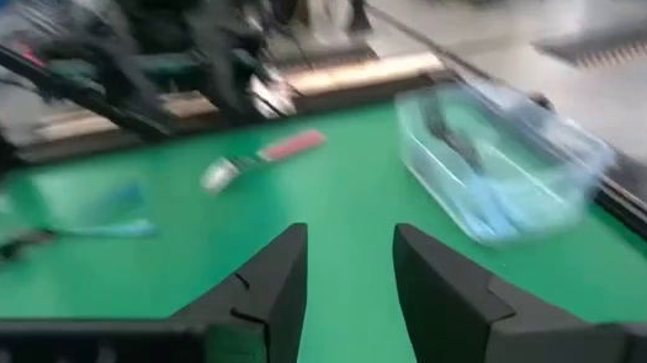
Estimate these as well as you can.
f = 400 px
Of the spot at x=79, y=199 and the spot at x=643, y=126, the lower depth value goes to the spot at x=79, y=199.
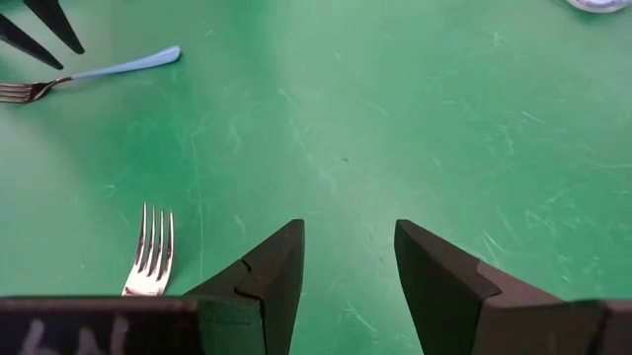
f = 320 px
Of the spot at x=615, y=267 and the spot at x=272, y=293, the lower depth value goes to the spot at x=272, y=293.
